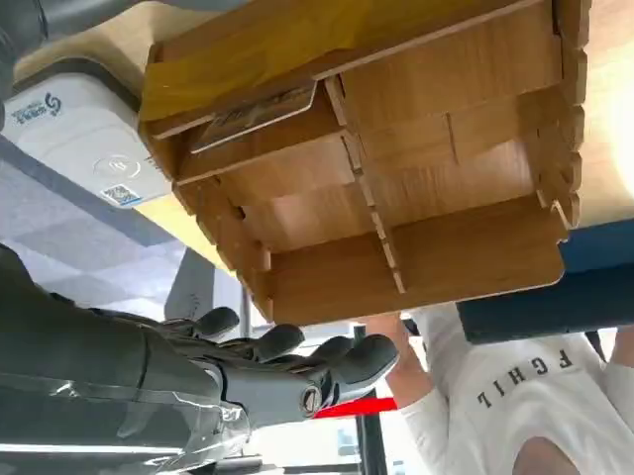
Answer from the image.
Depth reading at point <299, 290> (meters)? Return JSON.
=> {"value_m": 0.329}
Depth to point <209, 281>, please. In meters, please. Return JSON.
=> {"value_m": 1.396}
How far does point <555, 67> lie from the point of view of this shot (meters)? Return JSON.
=> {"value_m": 0.213}
If I drew a straight line from point <497, 178> to point <299, 290>, how long would it be (meters)? Return JSON.
=> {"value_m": 0.159}
Camera distance of point <343, 307> (meters)? Return JSON.
=> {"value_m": 0.312}
